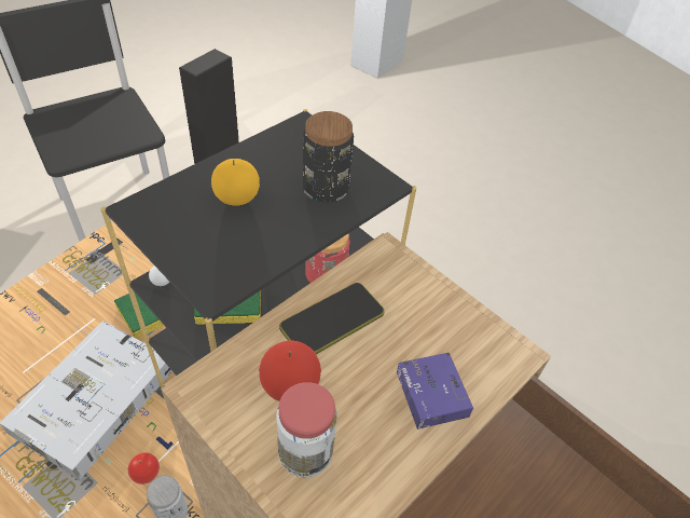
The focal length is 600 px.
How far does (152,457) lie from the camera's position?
1.227 metres

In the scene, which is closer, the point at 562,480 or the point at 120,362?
the point at 562,480

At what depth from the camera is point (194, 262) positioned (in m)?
0.892

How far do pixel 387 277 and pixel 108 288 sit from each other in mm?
925

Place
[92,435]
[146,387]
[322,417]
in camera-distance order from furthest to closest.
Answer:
[146,387], [92,435], [322,417]

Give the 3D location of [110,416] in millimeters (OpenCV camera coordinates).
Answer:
(-494, 331, 1272)

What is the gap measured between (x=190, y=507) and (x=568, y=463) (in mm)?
752

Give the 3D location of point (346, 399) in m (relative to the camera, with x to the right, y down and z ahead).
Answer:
(0.002, 0.183, 0.785)

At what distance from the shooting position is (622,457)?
0.802 meters

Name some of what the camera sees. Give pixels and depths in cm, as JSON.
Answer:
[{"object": "phone", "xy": [333, 317], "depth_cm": 85.9}, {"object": "jar", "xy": [166, 498], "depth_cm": 110.6}, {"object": "box", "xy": [433, 391], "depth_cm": 77.1}]

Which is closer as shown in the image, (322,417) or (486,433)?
(322,417)

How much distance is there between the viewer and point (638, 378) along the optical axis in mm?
2277

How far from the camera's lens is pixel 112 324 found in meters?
1.486

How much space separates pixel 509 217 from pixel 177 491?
210.0cm

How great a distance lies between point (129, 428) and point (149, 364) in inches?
5.63

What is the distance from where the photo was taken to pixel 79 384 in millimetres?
1315

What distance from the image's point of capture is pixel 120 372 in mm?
1340

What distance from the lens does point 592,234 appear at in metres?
2.768
